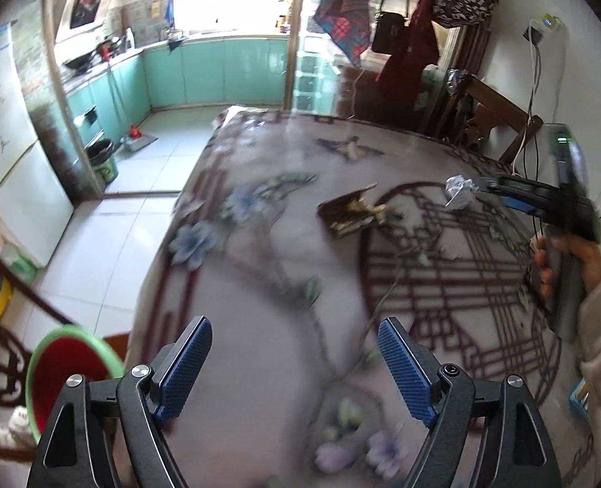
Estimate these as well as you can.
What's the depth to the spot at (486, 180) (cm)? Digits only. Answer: 24.5
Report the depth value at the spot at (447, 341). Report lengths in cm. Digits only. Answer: 23.4
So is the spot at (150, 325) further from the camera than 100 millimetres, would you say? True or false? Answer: true
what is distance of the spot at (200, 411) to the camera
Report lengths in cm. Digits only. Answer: 17.2
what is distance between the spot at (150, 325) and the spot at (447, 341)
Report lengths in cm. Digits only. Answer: 31.9
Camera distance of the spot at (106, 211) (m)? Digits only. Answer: 1.211
